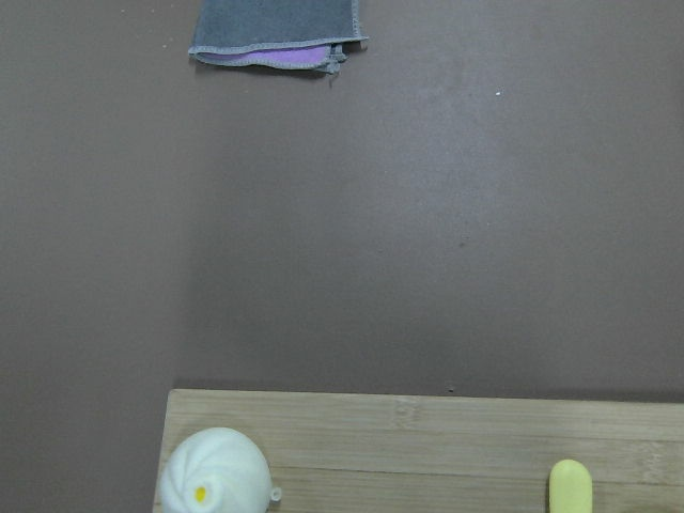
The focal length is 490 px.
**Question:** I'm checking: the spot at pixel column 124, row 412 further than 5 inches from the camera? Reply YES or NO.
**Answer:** YES.

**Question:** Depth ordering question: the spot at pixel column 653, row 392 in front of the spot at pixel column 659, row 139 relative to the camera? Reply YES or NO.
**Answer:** YES.

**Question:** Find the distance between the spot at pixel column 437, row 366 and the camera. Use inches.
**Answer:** 12.2 inches.

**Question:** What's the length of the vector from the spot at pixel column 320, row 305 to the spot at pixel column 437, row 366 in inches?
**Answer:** 3.4 inches.

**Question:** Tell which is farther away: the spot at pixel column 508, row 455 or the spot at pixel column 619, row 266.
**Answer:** The spot at pixel column 619, row 266.

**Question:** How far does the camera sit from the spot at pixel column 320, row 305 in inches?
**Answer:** 12.9 inches.

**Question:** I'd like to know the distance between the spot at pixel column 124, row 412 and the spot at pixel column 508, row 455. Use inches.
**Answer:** 9.3 inches.

